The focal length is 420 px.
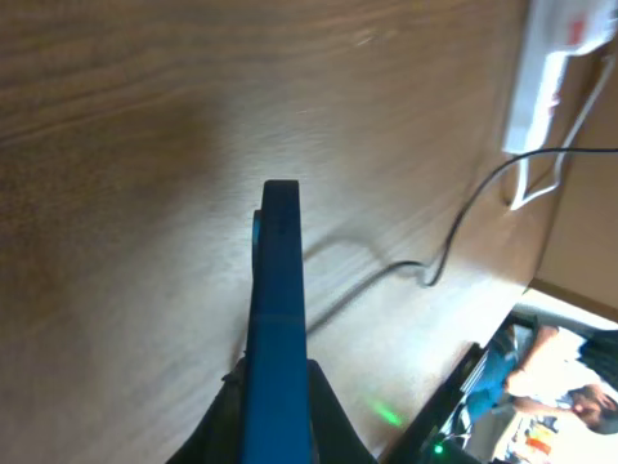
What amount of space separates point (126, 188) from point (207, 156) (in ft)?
0.122

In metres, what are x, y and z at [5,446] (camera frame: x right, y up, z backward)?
(-0.111, -0.078, -0.145)

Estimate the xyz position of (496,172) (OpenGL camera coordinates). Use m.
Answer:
(0.205, 0.066, -0.470)

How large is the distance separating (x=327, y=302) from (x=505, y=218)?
0.372 meters

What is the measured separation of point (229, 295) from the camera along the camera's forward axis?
0.210 metres

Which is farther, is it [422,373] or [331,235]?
[422,373]

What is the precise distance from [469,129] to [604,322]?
0.720 m

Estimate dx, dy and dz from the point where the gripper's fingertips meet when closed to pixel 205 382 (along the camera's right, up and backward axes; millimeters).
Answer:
(-49, -45, -122)

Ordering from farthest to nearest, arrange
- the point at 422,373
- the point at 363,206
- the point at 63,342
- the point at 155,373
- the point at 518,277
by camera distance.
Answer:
the point at 518,277, the point at 422,373, the point at 363,206, the point at 155,373, the point at 63,342

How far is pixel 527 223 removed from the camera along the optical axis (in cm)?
66.5

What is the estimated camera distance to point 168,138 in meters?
0.158

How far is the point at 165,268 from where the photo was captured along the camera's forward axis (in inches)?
6.90

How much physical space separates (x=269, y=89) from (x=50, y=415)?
16.2cm

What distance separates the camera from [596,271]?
83.7 cm

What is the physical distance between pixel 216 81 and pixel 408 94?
15.7cm

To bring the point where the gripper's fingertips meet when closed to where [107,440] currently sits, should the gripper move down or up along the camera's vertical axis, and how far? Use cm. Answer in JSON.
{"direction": "down", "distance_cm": 5.8}

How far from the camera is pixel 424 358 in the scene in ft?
1.610

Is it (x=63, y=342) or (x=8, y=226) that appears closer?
(x=8, y=226)

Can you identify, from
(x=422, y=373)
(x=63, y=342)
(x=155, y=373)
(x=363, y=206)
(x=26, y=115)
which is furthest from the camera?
(x=422, y=373)

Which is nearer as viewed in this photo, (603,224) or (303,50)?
(303,50)

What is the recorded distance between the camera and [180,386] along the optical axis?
0.204 meters

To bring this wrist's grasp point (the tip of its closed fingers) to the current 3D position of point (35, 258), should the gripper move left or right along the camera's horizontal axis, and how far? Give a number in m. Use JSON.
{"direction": "left", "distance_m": 0.085}

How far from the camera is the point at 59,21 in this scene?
11.9 cm

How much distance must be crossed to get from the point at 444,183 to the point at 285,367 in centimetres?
32.6

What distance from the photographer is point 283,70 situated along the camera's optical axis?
19.2cm

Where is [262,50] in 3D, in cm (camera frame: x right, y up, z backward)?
(-2.0, 7.8, -17.9)

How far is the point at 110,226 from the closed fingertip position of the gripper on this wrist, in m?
0.095
